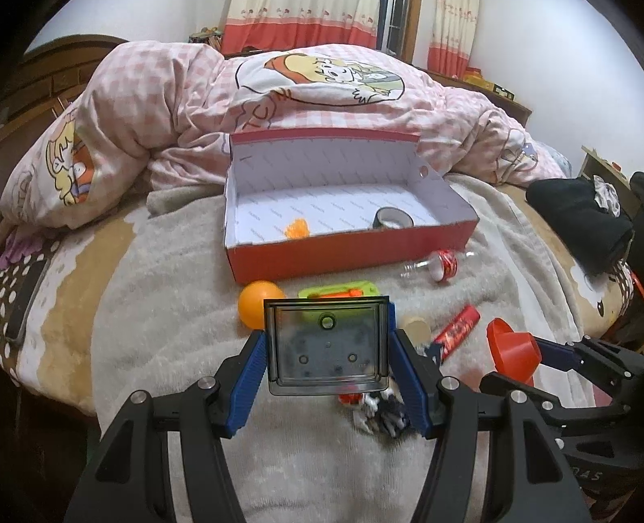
- camera depth of point (386, 196): 14 in
- true distance point (527, 202) to point (211, 232): 28 in
- point (527, 254) camera range: 11 in
- nearest to cam (point (404, 117)|point (211, 232)): point (211, 232)
- closest to lens, point (527, 202) or point (426, 281): point (426, 281)
- point (286, 255) depth: 8 in
